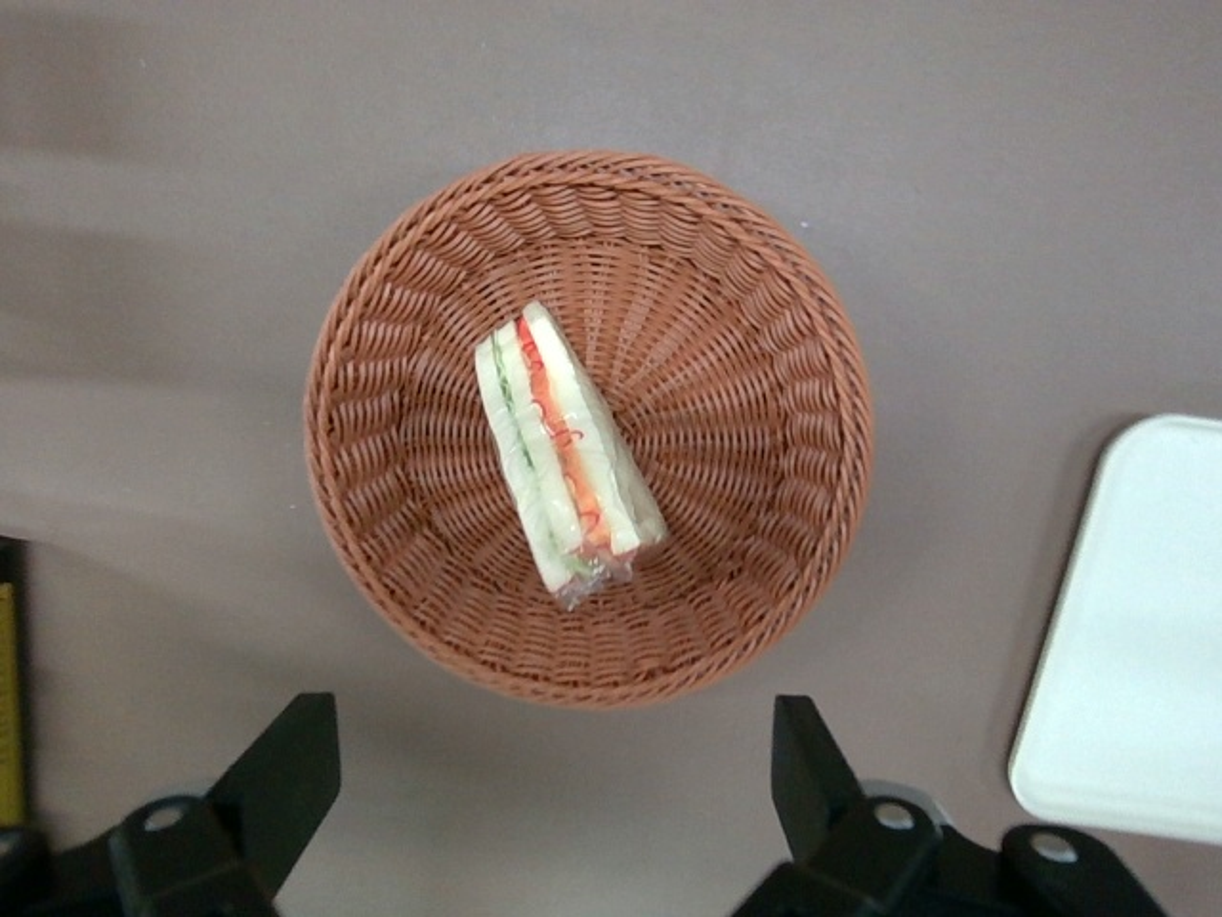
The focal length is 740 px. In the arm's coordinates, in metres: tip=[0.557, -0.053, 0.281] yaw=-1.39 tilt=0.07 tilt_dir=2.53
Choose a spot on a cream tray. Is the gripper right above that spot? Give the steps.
Cream tray: at (1146, 633)
Where the gripper would land: (605, 507)
Error right in the image ≈ 0.321 m
Error up in the image ≈ -0.114 m
Image right, in the arm's axes = (cos(yaw), sin(yaw)) = (cos(-1.39), sin(-1.39)) = (0.180, -0.984)
Image up, in the arm's axes = (-sin(yaw), cos(yaw)) = (0.984, 0.180)
Move = error right · image right + error up · image up = 0.321 · (0.180, -0.984) + (-0.114) · (0.984, 0.180) = (-0.054, -0.336) m
New position = tip + move = (0.557, -0.053) + (-0.054, -0.336) = (0.503, -0.389) m
Length of the move = √((-0.054)² + (-0.336)²) = 0.340 m
Lined up (within 0.02 m)? 0.340 ≥ 0.02, so no
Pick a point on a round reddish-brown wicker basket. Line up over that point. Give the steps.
Round reddish-brown wicker basket: at (745, 344)
Where the gripper would land: (605, 507)
Error right in the image ≈ 0.072 m
Error up in the image ≈ 0.064 m
Image right, in the arm's axes = (cos(yaw), sin(yaw)) = (cos(-1.39), sin(-1.39)) = (0.180, -0.984)
Image up, in the arm's axes = (-sin(yaw), cos(yaw)) = (0.984, 0.180)
Move = error right · image right + error up · image up = 0.072 · (0.180, -0.984) + 0.064 · (0.984, 0.180) = (0.076, -0.059) m
New position = tip + move = (0.557, -0.053) + (0.076, -0.059) = (0.633, -0.112) m
Length of the move = √(0.076² + (-0.059)²) = 0.096 m
Lined up already (within 0.02 m)? 0.096 ≥ 0.02, so no
